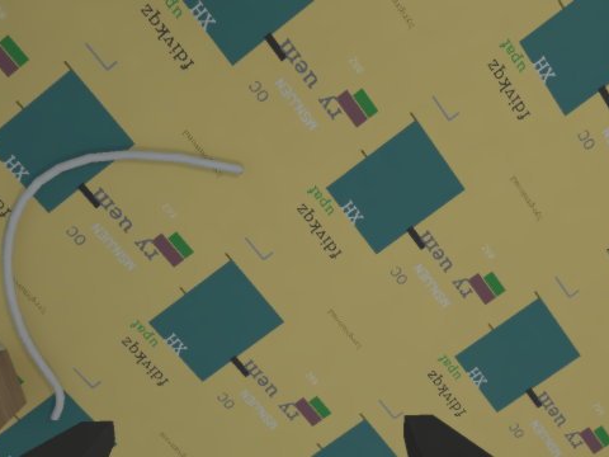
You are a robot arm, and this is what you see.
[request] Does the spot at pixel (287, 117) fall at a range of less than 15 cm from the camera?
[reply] No
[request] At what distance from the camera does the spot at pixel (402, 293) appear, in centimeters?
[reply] 35.8
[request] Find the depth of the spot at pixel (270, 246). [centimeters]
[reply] 35.2
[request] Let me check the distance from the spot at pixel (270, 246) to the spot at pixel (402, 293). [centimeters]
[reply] 10.0
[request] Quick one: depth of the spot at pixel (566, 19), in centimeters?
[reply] 31.7
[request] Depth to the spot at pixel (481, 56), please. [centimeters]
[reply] 32.3
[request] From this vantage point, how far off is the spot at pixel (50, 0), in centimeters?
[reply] 32.1
